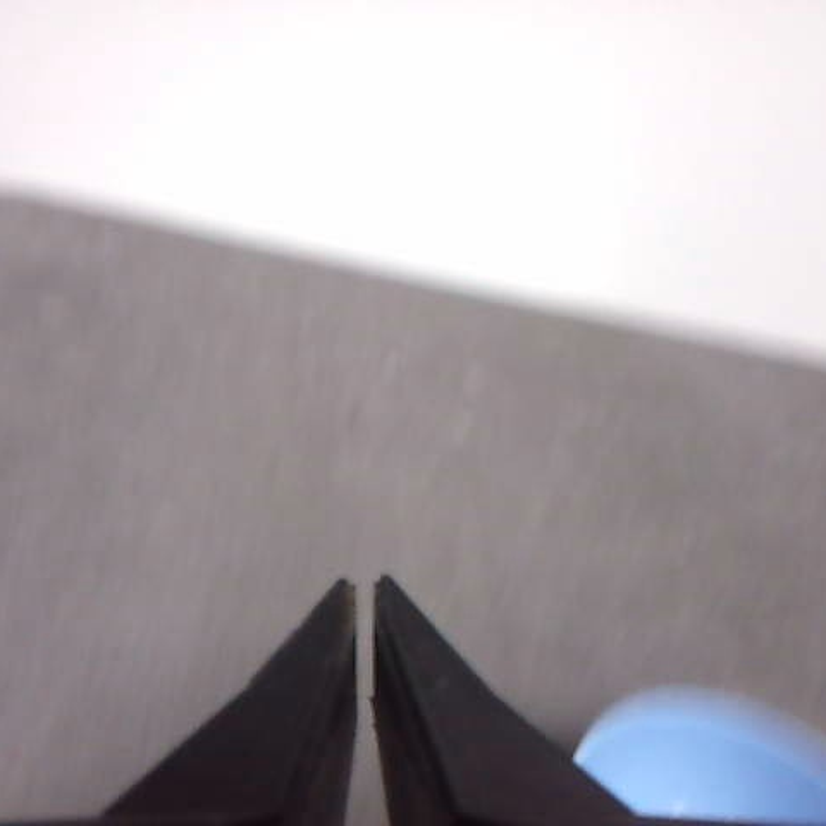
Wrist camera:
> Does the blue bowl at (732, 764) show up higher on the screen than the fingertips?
no
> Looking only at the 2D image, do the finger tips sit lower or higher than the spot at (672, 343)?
lower
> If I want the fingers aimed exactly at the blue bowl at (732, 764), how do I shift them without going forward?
13.8 cm right, 15.9 cm down
